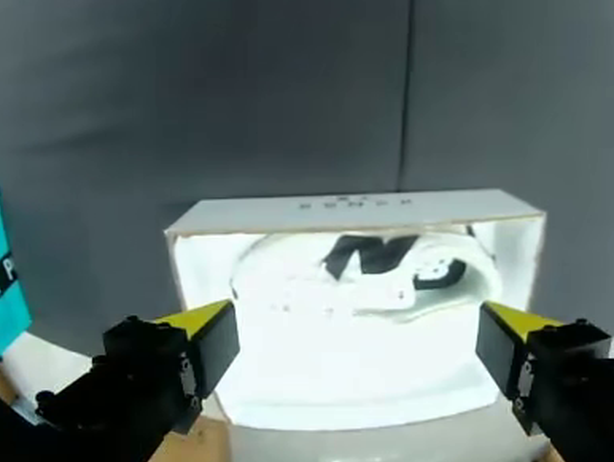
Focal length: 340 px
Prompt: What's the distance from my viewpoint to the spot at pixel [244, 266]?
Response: 356 mm

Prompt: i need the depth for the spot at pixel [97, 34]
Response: 326 mm

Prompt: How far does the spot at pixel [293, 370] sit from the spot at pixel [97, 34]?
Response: 479 mm

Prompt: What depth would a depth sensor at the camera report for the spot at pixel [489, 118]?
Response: 341 mm

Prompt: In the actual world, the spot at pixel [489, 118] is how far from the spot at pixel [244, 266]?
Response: 330 mm

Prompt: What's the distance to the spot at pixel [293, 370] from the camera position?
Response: 350 mm

